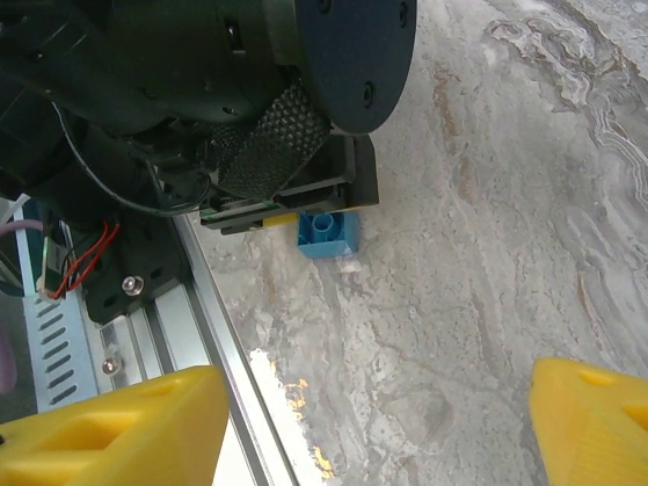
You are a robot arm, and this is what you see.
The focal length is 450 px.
### What is the Euclidean distance from the gripper fingertips to the light blue plastic brick at (328,234)? Answer in a sentence.
It measures 7.0 in.

